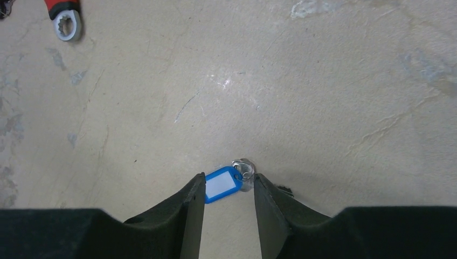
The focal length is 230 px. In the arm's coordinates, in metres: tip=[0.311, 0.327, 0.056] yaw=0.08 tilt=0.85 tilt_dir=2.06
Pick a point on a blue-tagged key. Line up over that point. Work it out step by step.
Blue-tagged key: at (230, 179)
Spot straight below the gripper: (250, 163)
Gap right in the image ≈ -0.015 m
Gap up in the image ≈ -0.014 m
Image right, in the arm's axes = (cos(yaw), sin(yaw)) = (cos(0.08), sin(0.08)) = (0.997, 0.080)
Image up, in the arm's axes = (-sin(yaw), cos(yaw)) = (-0.080, 0.997)
Move = gap right * image right + gap up * image up = -0.015 * (0.997, 0.080) + (-0.014) * (-0.080, 0.997) = (-0.014, -0.015) m
New position = tip + move = (0.311, 0.327) + (-0.014, -0.015) = (0.297, 0.312) m
Distance to move = sqrt((-0.014)^2 + (-0.015)^2) = 0.021 m
Already lined up (within 0.02 m)? 0.021 >= 0.02, so no
